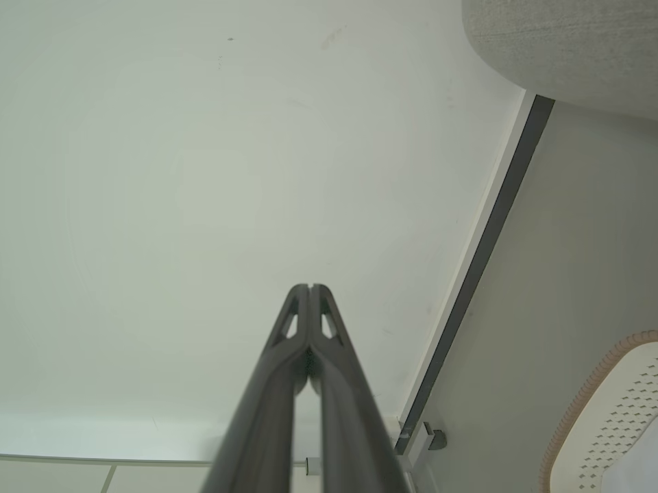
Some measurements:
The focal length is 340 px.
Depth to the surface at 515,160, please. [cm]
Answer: That's 69.0 centimeters.
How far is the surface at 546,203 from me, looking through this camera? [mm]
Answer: I'd say 653 millimeters.
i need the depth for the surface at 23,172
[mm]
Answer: Its depth is about 608 millimeters.
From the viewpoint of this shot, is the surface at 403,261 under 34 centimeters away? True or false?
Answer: False
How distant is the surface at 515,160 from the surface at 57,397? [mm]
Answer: Roughly 1327 millimeters.
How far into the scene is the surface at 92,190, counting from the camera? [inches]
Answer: Estimated at 25.2 inches.
